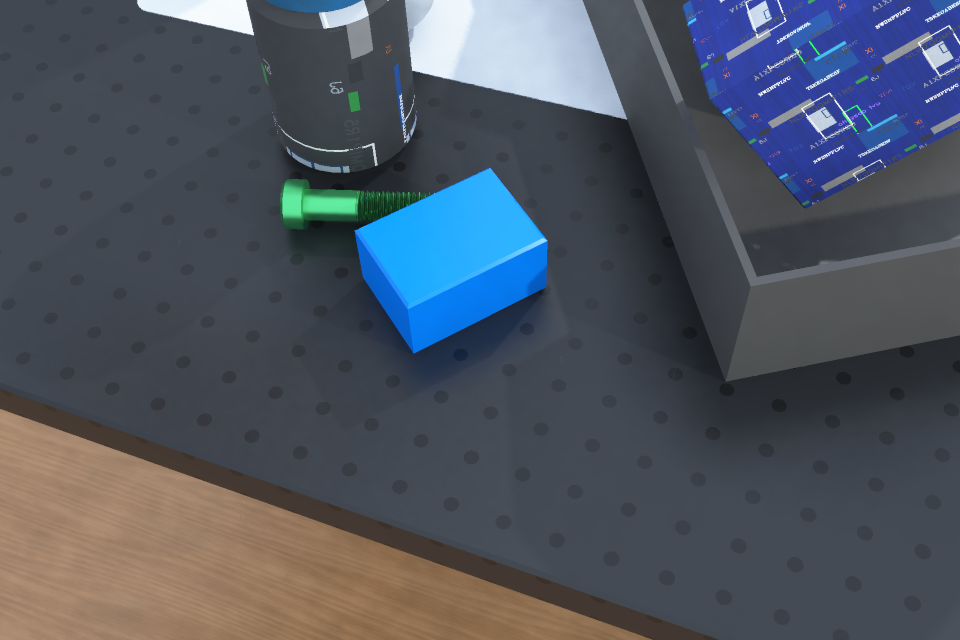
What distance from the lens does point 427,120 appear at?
0.663m

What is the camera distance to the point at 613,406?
56.2 cm

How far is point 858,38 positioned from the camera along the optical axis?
485 millimetres

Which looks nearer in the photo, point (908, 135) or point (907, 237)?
point (908, 135)

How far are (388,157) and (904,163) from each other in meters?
0.264

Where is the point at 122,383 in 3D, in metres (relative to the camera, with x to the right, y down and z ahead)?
(-0.166, 0.030, 0.576)

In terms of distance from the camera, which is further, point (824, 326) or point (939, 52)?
point (824, 326)

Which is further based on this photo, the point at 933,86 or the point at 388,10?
the point at 388,10

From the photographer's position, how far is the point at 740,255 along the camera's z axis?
514 mm

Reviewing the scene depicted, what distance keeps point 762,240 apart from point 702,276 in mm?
54

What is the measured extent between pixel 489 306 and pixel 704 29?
6.26 inches

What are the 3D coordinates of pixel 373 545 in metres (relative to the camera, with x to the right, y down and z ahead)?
(-0.116, 0.246, 1.355)

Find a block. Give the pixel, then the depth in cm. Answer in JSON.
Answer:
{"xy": [452, 259], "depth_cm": 56.1}

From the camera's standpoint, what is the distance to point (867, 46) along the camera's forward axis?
1.602 feet

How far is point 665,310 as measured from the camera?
1.937 ft

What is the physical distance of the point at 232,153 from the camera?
0.654 m

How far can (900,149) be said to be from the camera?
1.757 ft

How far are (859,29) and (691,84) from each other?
0.190m
